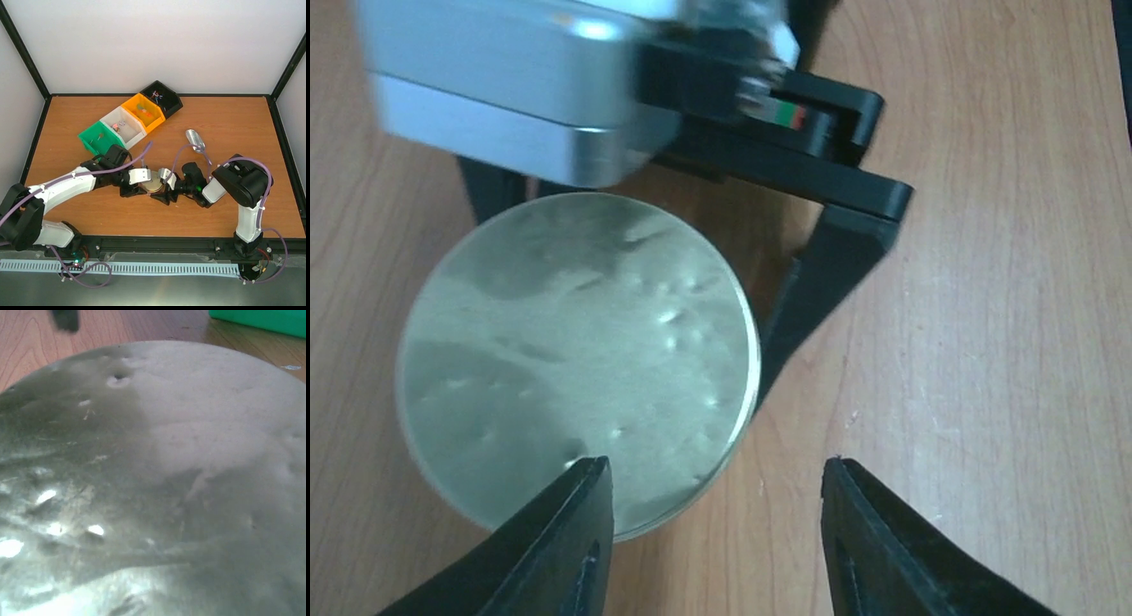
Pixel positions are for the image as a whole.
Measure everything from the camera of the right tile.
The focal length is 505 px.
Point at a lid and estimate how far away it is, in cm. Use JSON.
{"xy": [574, 386], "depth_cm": 11.3}
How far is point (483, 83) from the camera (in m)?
0.07
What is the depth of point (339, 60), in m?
0.22
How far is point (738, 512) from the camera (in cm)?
16.8
